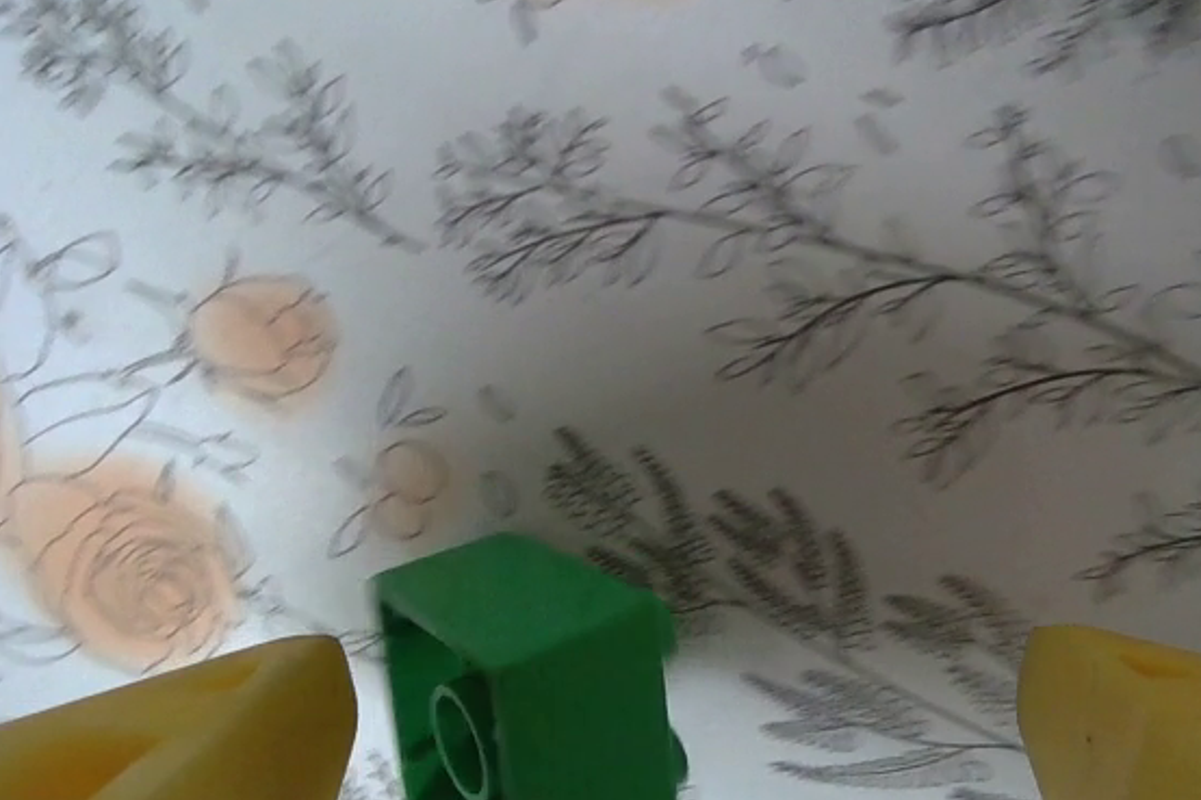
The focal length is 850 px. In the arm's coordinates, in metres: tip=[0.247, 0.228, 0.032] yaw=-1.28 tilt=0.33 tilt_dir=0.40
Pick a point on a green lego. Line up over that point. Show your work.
Green lego: at (543, 755)
Where the gripper would land: (686, 670)
Gap right in the picture ≈ -0.014 m
Gap up in the picture ≈ -0.004 m
Picture right, in the arm's axes = (cos(yaw), sin(yaw)) = (cos(-1.28), sin(-1.28)) = (0.287, -0.958)
Picture up, in the arm's axes = (-sin(yaw), cos(yaw)) = (0.958, 0.287)
Move = gap right * picture right + gap up * picture up = -0.014 * (0.287, -0.958) + (-0.004) * (0.958, 0.287) = (-0.008, 0.012) m
Goal = tip + move = (0.247, 0.228) + (-0.008, 0.012) = (0.239, 0.240) m
Distance to move = sqrt((-0.008)^2 + 0.012^2) = 0.014 m
Lined up to begin with (within 0.02 m)? 0.014 < 0.02, so yes
